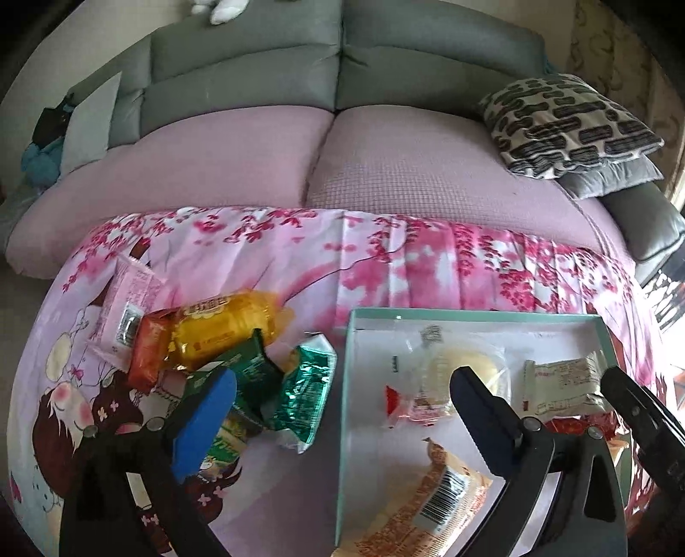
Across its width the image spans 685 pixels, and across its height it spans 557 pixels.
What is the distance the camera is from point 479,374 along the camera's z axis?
5.55 inches

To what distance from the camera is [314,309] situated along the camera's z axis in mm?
220

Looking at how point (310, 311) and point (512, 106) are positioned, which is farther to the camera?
point (512, 106)

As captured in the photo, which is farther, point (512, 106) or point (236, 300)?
point (512, 106)

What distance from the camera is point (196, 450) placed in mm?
66

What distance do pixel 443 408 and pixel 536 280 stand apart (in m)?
0.215

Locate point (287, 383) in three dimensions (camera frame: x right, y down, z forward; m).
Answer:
(-0.030, 0.048, 0.136)

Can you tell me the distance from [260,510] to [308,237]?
25.2 cm

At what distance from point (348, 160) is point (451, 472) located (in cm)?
42.2

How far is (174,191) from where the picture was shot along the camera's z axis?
13.75 inches

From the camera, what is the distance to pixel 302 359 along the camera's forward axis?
0.464 ft

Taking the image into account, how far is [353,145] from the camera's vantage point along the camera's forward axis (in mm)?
419

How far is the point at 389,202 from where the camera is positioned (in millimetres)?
328

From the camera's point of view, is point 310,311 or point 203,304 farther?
point 310,311

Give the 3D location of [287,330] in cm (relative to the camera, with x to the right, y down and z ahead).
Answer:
(-4.4, 2.9, 21.0)

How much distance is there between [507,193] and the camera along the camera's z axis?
33.7 centimetres

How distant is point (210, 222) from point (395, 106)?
62.9cm

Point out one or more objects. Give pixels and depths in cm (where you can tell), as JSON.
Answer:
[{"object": "orange barcode packet", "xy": [422, 501], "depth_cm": 10.7}, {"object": "green packets", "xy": [252, 368], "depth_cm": 15.3}, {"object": "teal-rimmed box", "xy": [349, 385]}]
